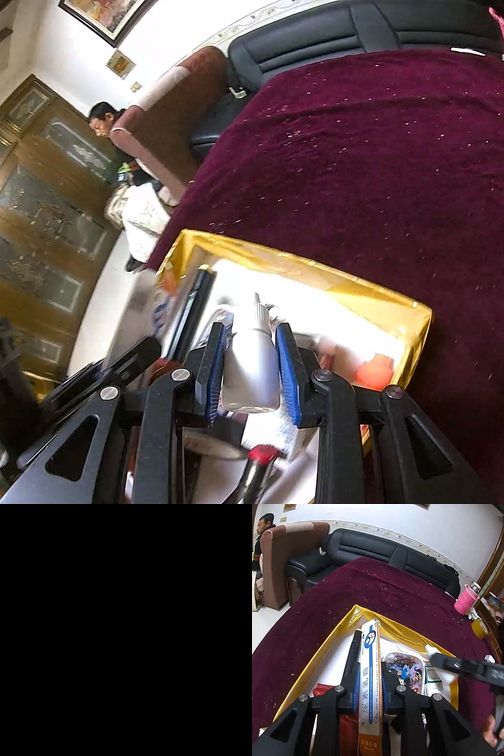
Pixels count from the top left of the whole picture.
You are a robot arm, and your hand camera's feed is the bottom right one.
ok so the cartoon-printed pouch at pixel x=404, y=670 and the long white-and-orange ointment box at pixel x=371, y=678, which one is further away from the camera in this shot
The cartoon-printed pouch is deeper.
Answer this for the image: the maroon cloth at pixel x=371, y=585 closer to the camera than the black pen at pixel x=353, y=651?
nope
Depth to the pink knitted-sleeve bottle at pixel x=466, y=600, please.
Looks like 446 millimetres.
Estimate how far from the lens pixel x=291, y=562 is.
775 millimetres from the camera.
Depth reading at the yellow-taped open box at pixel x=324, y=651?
Maybe 142 millimetres.
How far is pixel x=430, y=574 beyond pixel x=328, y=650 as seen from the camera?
1100 millimetres, approximately.
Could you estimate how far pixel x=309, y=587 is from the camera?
Close to 913 millimetres.
